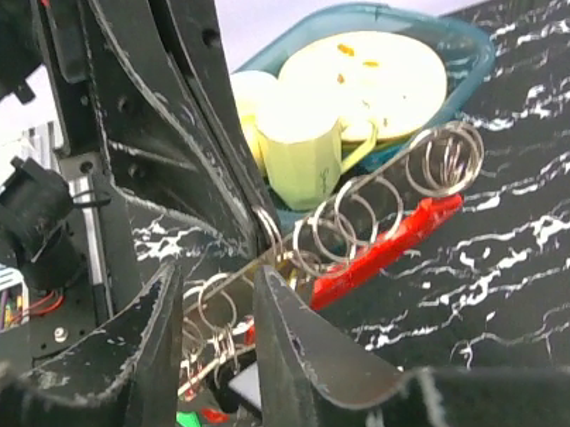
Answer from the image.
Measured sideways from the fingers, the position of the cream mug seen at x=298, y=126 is 7.3 cm right.
